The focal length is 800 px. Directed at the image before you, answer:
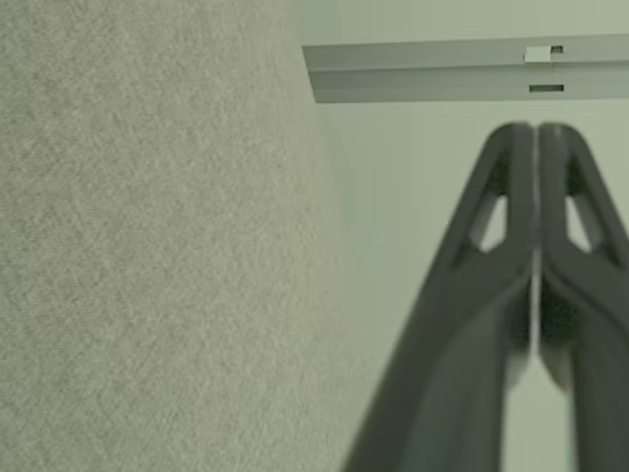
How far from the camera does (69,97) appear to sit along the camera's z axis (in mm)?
240

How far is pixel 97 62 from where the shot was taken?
0.251 metres

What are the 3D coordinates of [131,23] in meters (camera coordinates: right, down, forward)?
(-0.057, -0.068, 0.265)

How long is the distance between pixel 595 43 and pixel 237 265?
47.7 cm

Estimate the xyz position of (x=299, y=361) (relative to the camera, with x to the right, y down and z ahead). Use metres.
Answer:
(-0.004, 0.061, 0.420)

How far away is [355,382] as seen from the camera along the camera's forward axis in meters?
0.515

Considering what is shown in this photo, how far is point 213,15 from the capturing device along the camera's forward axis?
1.039 feet

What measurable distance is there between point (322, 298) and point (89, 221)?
8.65 inches

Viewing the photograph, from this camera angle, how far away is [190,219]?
12.11 inches

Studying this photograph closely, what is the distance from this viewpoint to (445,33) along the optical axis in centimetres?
72.6

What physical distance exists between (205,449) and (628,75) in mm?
542

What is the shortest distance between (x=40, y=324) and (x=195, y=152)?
9.4 centimetres

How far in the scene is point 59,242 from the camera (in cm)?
24.2

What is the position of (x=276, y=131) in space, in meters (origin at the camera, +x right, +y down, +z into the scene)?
(-0.016, -0.049, 0.383)

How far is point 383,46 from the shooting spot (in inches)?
29.81

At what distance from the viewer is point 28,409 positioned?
0.237m
